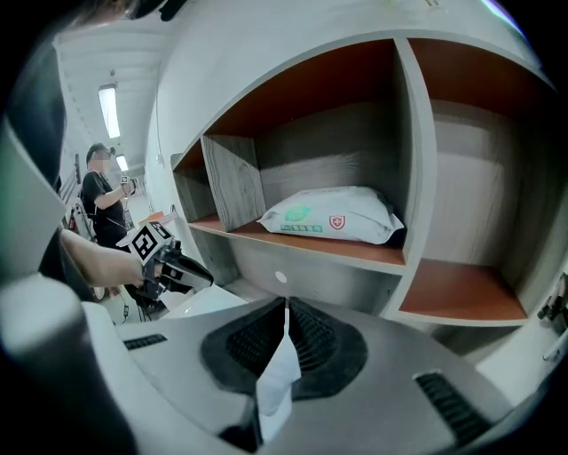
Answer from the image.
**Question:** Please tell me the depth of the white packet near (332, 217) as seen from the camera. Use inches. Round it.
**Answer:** 6 inches

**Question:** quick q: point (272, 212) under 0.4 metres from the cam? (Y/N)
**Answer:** Y

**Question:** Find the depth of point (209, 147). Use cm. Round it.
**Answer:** 22 centimetres

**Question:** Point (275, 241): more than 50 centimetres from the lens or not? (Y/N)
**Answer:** N

